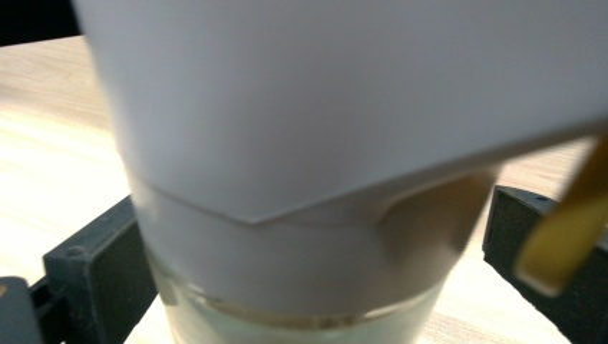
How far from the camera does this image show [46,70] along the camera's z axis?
38.0cm

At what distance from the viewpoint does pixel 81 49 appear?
44.3 cm
